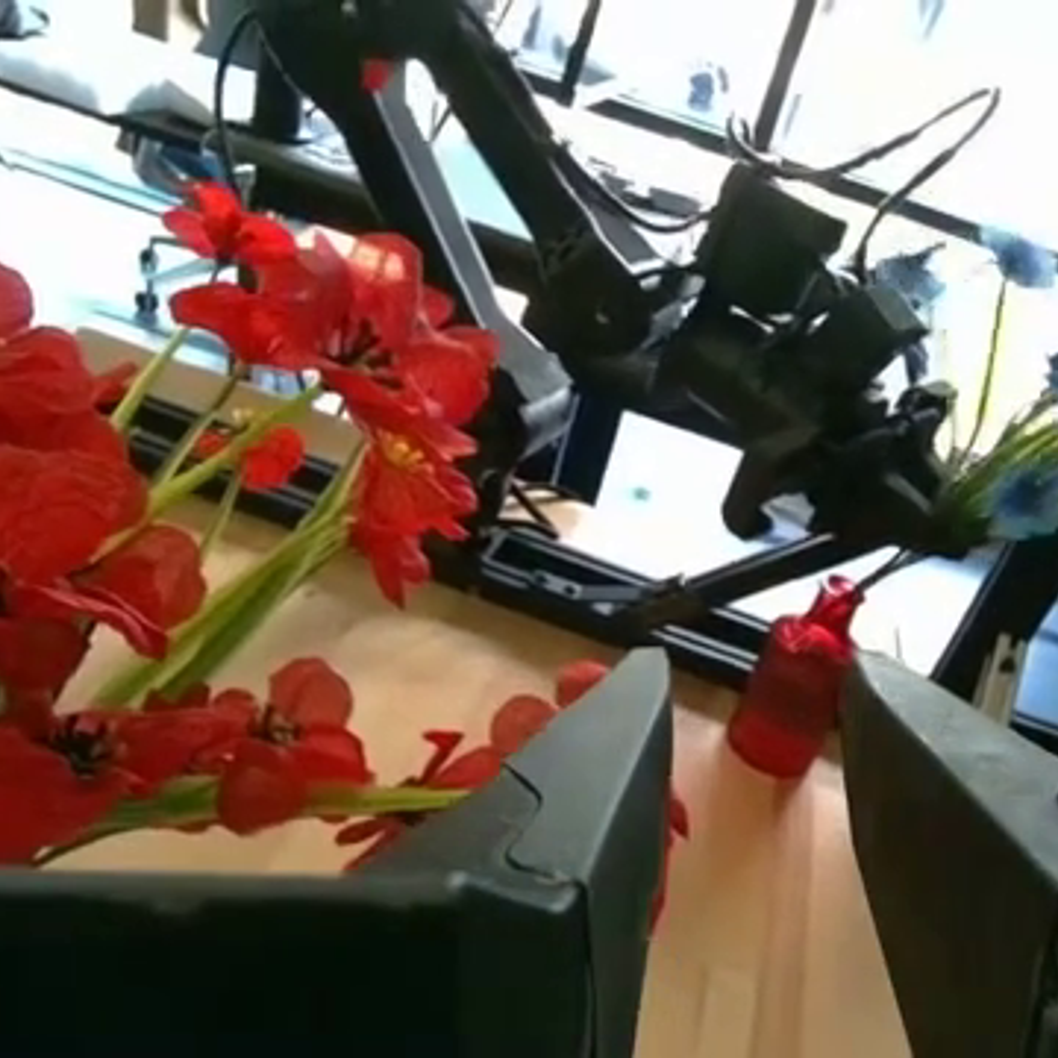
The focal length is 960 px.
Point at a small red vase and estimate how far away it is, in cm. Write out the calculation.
Pixel: (797, 674)
Edge pixels: (760, 771), (846, 581)
Size in pixels = √((846 − 760)² + (771 − 581)²) = 209 px
Physical size ≈ 13.3 cm
Distance from the camera = focal length × physical size ÷ size in pixels = 960 × 13.3 ÷ 209 = 61.1 cm
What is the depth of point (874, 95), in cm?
307.2
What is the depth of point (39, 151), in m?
3.182
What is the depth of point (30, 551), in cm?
12.0
